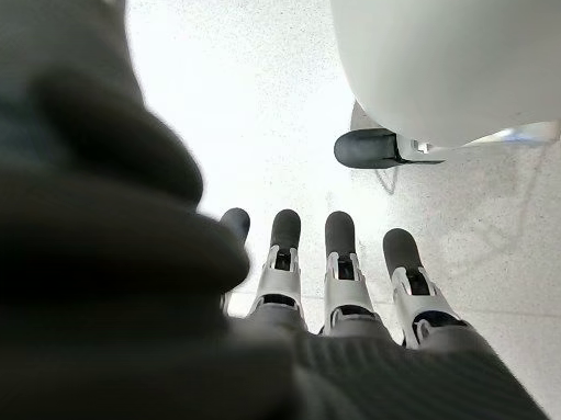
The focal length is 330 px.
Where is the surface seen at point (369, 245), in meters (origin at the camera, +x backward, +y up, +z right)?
(-0.533, -0.058, 0.146)

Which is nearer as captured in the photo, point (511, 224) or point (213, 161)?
point (511, 224)

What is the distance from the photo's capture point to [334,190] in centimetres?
57.0

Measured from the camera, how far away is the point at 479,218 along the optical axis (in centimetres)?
44.0

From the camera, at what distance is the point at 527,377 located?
0.426 metres

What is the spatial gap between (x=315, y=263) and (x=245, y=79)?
1.184 ft

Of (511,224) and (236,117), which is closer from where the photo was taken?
(511,224)

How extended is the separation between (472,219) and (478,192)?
0.125 ft

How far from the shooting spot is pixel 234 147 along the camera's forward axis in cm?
61.5

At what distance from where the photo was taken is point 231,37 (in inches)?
23.42

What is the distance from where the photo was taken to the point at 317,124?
0.581 meters

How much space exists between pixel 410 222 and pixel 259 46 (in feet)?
1.309

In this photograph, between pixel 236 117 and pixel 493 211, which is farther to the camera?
pixel 236 117

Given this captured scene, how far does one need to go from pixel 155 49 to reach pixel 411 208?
0.545 metres

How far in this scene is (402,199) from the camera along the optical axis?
19.32 inches

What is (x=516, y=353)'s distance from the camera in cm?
43.0

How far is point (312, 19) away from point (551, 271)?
1.711 ft

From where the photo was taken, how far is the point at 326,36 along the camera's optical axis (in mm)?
565

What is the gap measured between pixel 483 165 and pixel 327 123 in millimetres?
256

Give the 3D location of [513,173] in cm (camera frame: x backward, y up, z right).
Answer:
(-41.3, 4.6, 29.4)

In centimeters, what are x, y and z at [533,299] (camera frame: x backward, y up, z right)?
(-42.3, -11.8, 33.1)
